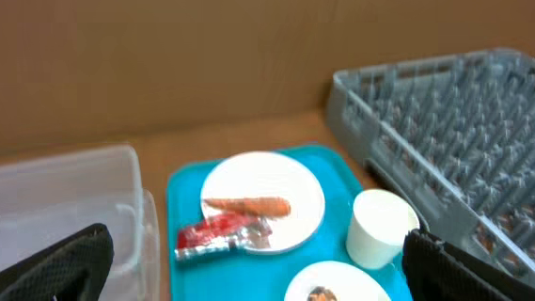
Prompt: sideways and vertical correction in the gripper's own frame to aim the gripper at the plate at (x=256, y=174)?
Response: Move the gripper 0.4 cm to the left and 21.7 cm down.

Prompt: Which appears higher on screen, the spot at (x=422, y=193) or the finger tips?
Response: In the shot, the spot at (x=422, y=193) appears higher than the finger tips.

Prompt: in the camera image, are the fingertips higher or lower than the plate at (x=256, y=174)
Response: In the camera image, the fingertips appear lower than the plate at (x=256, y=174).

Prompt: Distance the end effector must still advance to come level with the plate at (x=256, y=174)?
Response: Looks like 36.0 cm.

